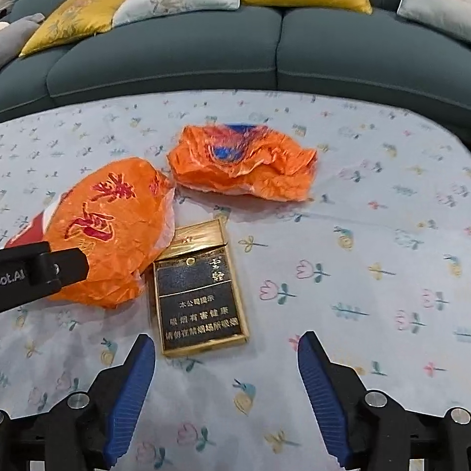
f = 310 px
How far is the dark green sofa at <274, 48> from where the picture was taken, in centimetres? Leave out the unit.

58.0

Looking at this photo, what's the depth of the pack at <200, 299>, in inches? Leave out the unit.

7.6

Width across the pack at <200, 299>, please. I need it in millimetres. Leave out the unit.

55

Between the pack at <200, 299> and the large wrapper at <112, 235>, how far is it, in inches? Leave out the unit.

2.8

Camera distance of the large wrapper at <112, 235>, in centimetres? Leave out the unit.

18.9

